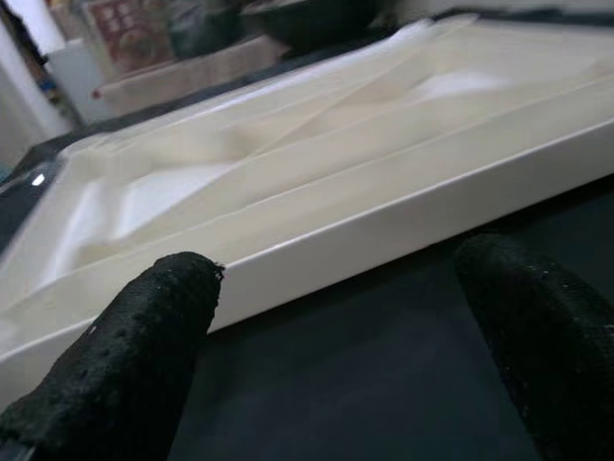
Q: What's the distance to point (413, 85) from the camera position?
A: ~37.2 cm.
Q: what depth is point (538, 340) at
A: ~6.9 cm.
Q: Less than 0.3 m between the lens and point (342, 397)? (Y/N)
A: Y.
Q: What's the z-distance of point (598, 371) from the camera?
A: ~5.7 cm.
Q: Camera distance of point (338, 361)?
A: ~17.2 cm.
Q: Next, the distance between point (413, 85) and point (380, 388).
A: ~29.8 cm.
